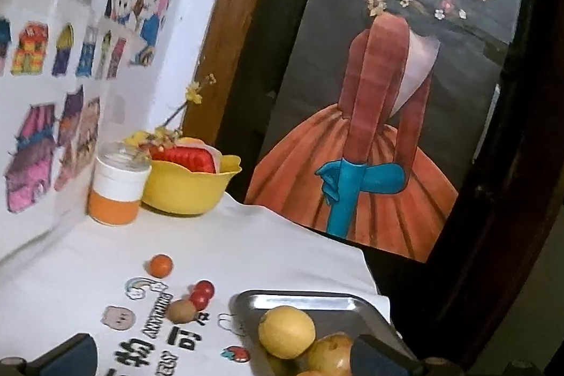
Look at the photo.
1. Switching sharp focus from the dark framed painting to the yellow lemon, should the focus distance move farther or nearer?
nearer
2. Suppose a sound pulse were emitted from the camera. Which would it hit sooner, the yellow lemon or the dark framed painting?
the yellow lemon
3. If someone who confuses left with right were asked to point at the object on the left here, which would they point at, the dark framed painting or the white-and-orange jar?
the dark framed painting
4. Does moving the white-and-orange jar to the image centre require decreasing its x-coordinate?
no
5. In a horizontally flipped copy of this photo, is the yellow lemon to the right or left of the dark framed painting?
right
